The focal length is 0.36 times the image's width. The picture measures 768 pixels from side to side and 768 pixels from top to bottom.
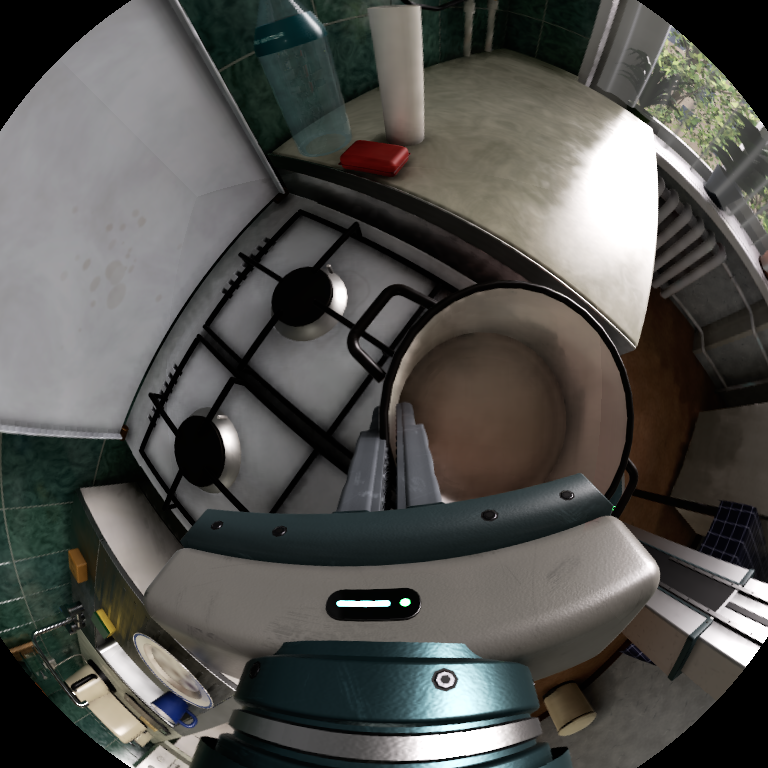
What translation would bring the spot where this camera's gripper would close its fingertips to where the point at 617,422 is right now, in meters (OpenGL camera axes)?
(0.157, -0.001, 0.060)

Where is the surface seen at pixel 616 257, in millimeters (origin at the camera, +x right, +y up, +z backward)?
(313, 170, -252)

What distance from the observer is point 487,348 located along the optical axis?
9.76 inches

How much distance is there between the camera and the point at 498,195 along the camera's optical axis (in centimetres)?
28.0

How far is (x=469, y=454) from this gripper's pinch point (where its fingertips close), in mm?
83

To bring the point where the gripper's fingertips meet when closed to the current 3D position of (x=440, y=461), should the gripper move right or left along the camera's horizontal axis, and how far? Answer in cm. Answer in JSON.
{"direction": "right", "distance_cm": 4.2}

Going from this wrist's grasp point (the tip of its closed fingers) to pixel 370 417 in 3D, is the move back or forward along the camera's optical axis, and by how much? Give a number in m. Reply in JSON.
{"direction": "forward", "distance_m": 0.082}

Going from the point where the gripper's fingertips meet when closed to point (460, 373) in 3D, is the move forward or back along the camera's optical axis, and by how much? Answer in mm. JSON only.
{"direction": "forward", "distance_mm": 40}

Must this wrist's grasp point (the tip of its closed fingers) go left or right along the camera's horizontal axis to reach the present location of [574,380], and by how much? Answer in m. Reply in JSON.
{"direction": "right", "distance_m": 0.157}

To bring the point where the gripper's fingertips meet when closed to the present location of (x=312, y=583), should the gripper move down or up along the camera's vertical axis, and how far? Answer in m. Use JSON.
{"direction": "down", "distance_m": 0.018}

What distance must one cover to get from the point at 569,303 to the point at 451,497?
0.185 meters

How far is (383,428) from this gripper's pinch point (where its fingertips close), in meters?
0.060

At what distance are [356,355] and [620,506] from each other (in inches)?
8.75

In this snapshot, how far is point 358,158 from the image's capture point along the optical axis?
0.279 m

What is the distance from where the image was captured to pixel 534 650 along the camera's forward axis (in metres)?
0.028

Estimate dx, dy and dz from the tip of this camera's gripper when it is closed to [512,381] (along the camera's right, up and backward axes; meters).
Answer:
(0.112, 0.028, -0.034)

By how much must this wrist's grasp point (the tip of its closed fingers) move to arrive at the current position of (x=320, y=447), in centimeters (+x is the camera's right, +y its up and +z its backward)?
(-7.5, -4.1, -7.6)

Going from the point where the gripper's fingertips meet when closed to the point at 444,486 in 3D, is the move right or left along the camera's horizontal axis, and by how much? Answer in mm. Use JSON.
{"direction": "right", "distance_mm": 46}

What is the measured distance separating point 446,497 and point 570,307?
0.183m

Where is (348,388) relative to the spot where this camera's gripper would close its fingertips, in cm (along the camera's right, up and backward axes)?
(-4.6, 2.1, -8.9)
